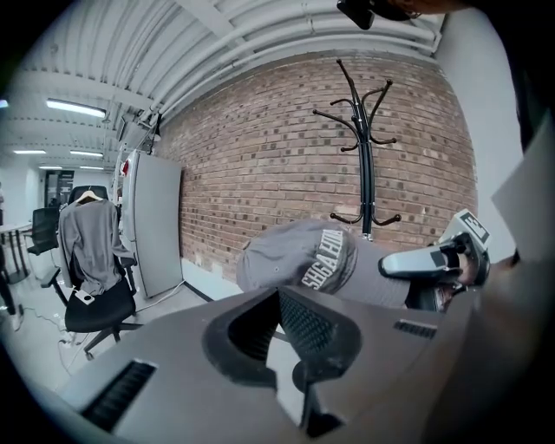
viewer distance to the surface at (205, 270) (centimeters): 124.8
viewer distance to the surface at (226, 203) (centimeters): 108.1
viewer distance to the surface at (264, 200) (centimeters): 93.8
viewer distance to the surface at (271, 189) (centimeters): 91.2
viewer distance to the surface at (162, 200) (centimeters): 111.2
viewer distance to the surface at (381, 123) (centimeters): 58.7
